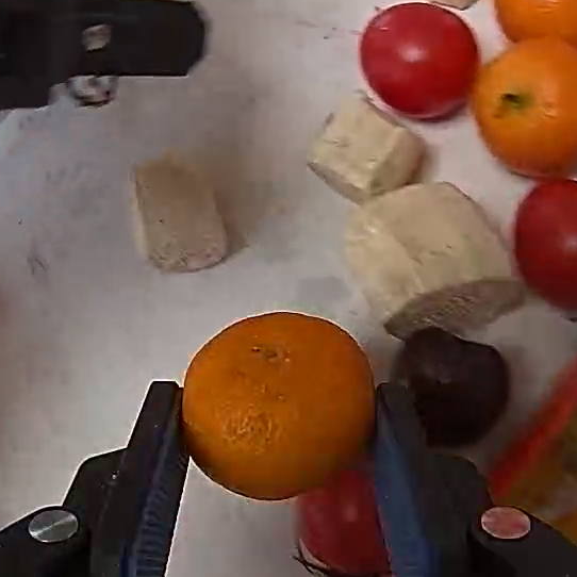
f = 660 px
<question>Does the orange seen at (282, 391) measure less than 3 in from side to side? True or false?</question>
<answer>true</answer>
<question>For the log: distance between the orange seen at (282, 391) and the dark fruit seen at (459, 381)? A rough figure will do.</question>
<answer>2 in</answer>
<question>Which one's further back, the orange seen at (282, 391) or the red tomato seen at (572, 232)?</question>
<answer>the red tomato</answer>
